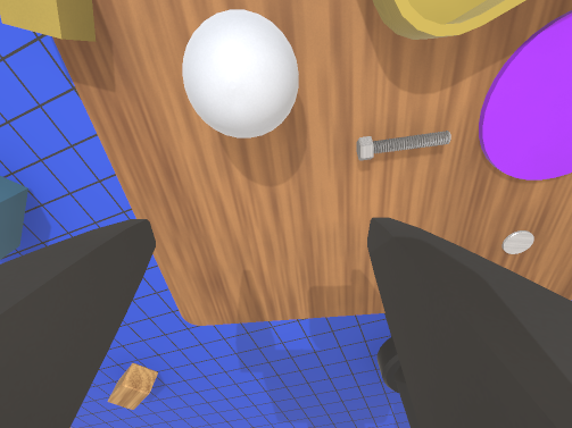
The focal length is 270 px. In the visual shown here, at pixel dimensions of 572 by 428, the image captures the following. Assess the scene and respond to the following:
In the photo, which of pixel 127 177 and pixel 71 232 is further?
pixel 71 232

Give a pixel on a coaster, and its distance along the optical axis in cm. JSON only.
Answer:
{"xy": [533, 106], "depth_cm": 15.2}

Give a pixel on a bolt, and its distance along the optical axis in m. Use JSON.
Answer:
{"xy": [399, 143], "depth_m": 0.158}

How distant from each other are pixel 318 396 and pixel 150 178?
1.003ft

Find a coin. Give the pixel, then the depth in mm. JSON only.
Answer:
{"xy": [517, 242], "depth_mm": 201}

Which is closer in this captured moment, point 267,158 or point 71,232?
point 267,158

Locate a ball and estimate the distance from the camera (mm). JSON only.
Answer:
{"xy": [240, 74], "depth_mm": 102}

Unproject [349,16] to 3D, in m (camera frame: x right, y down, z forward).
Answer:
(0.032, -0.099, 0.135)

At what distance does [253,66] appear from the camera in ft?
0.335

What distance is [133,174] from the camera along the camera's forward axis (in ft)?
0.586

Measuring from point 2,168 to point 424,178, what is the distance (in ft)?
0.917

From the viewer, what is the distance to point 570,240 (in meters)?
0.203

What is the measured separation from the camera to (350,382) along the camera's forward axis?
11.93 inches

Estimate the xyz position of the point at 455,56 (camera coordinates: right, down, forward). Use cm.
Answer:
(9.0, -8.4, 14.3)

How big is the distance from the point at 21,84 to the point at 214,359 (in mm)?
273

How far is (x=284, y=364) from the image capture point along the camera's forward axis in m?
0.288

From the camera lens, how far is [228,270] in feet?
0.724

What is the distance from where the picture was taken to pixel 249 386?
0.310 m

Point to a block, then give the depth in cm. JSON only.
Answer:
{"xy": [133, 386], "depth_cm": 27.3}

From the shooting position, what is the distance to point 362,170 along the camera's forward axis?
0.578 feet

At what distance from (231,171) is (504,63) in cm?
16.5

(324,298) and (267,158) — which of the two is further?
(324,298)

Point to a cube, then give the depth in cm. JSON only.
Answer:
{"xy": [50, 15], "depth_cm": 11.5}
